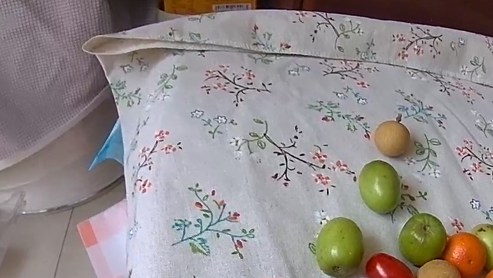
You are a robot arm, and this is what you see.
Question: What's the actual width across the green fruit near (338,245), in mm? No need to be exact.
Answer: 26 mm

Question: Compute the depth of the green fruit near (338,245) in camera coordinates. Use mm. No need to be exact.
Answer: 213 mm

